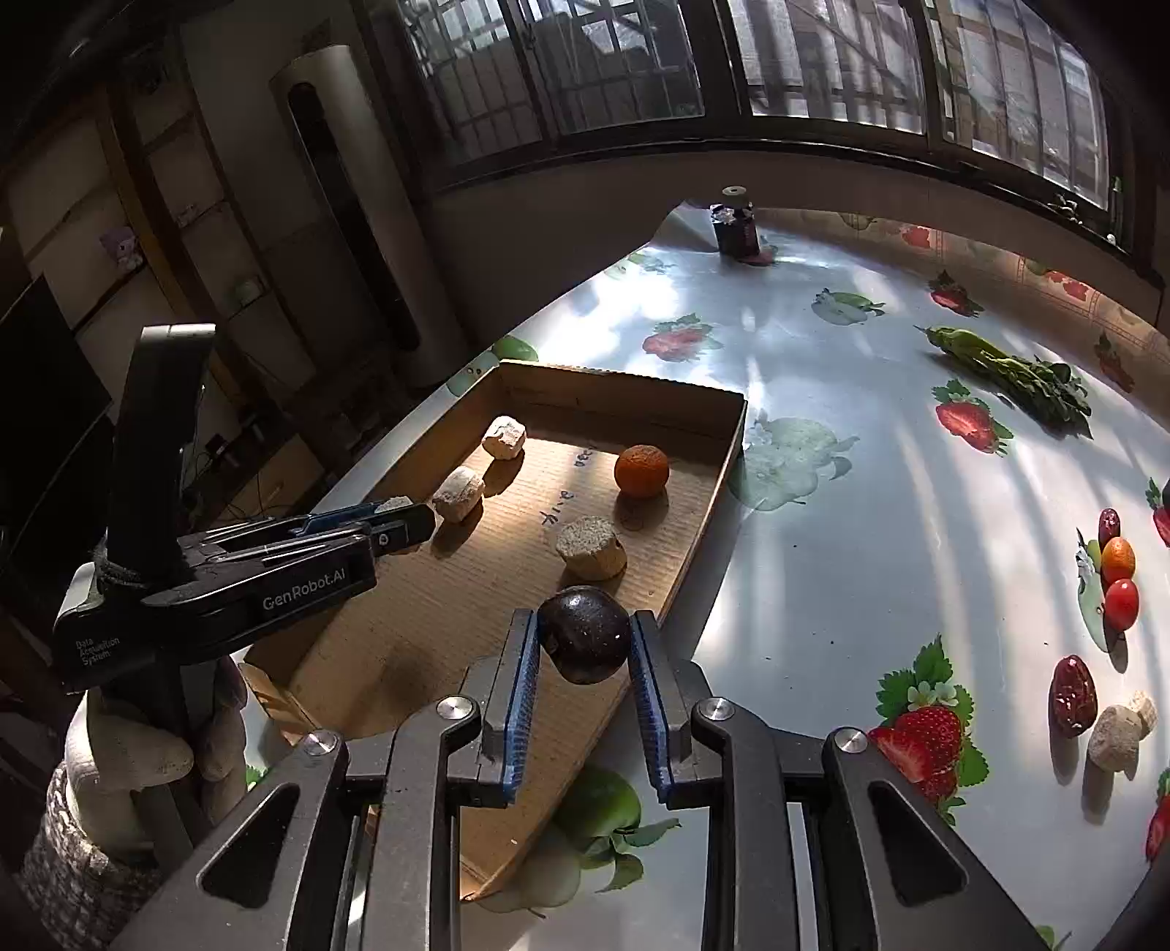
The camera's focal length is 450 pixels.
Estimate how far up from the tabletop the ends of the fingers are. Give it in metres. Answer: 0.085
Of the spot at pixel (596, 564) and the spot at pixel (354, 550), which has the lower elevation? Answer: spot at pixel (596, 564)
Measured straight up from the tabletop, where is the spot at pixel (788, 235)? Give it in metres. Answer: 0.018
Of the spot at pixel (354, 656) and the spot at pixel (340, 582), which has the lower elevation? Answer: spot at pixel (354, 656)
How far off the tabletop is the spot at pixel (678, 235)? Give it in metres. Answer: 0.022
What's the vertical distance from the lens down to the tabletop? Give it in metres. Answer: 0.203
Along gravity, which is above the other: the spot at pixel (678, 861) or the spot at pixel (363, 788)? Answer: spot at pixel (363, 788)
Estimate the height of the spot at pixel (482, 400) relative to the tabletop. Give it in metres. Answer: 0.021
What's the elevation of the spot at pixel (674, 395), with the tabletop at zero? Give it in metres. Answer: 0.028
